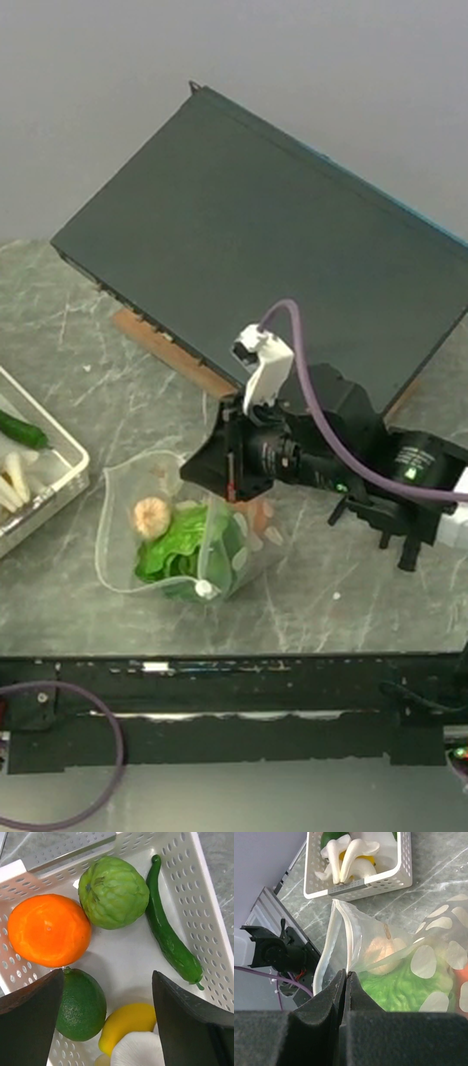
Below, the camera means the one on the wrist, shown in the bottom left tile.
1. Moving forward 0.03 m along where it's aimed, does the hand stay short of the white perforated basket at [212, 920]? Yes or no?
yes
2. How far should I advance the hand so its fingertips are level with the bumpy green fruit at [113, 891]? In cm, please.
8.1
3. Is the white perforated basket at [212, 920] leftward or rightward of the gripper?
right
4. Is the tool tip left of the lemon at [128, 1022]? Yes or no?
yes
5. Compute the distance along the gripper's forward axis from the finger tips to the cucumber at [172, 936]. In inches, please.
3.5
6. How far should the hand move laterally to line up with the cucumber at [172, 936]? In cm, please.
right 7.1
